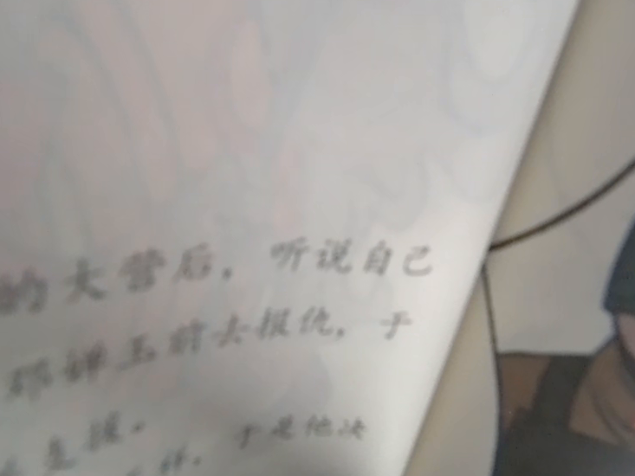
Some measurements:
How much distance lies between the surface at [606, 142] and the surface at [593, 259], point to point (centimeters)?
1.5 centimeters
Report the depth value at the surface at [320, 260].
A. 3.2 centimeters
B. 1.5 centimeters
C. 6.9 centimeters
C
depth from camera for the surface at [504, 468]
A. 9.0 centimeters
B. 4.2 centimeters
A
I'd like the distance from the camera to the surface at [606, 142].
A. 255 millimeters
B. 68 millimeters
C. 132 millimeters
B
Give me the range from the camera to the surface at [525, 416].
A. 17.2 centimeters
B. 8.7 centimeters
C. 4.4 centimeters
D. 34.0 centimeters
B
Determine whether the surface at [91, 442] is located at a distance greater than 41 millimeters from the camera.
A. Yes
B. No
A
